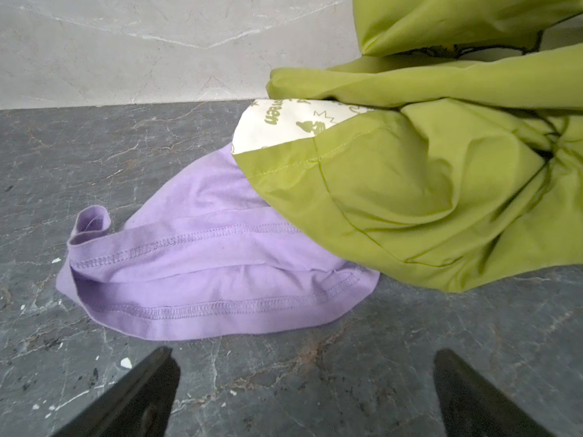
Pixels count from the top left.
**offset fingertips→the green garment at (523, 164), gripper frame, all three axes
Measure in mm. Use a full sentence.**
For the tool tip to get to the green garment at (523, 164), move it 133 mm right, 39 mm up and 89 mm forward.

**The cloth at (207, 266) is on the left or the right of the end effector? Use a full sentence.**
To reach the cloth at (207, 266), the hand has to go left.

**Report the distance the cloth at (207, 266) lies ahead of the fingertips along the gripper's heading. Measure in mm. Use a full sentence.**
In the gripper's forward direction, the gap from the tips to the cloth at (207, 266) measures 95 mm.

